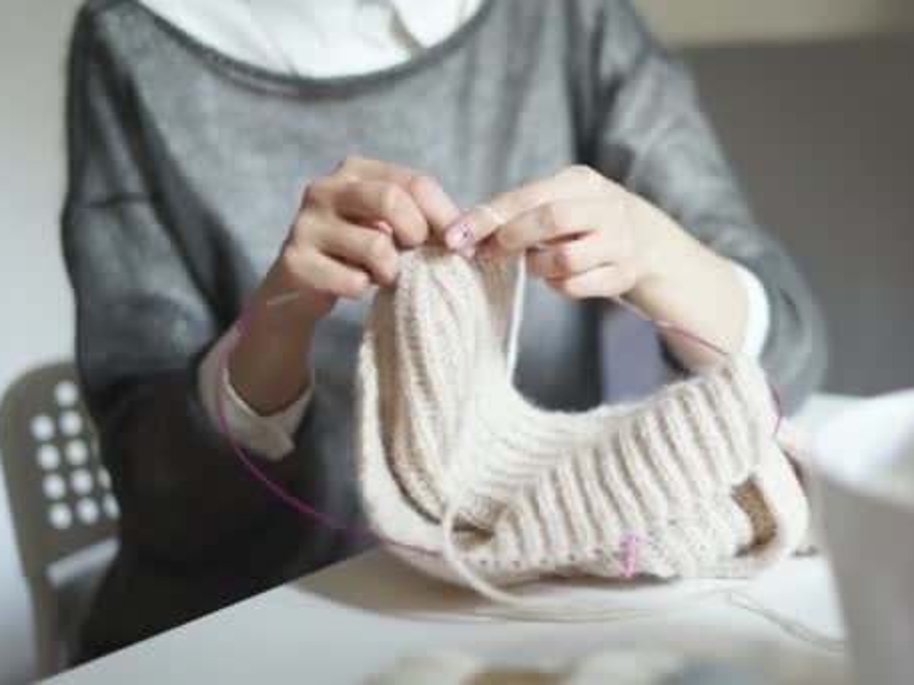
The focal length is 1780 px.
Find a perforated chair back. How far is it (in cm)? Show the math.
Pixel: (53, 491)
Edge pixels: (49, 367), (57, 667)
Apparent size = √((57 - 49)² + (667 - 367)²) = 300 px
Real size ≈ 23.8 cm
Depth = focal length · real size / apparent size = 1780 · 23.8 / 300 = 141.2 cm
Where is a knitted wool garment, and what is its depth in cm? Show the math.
Pixel: (554, 457)
Edge pixels: (357, 385), (802, 533)
Apparent size = √((802 - 357)² + (533 - 385)²) = 469 px
Real size ≈ 25.2 cm
Depth = focal length · real size / apparent size = 1780 · 25.2 / 469 = 95.6 cm
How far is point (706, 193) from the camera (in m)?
1.351
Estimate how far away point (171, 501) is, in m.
1.196
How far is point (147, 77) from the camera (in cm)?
127.1
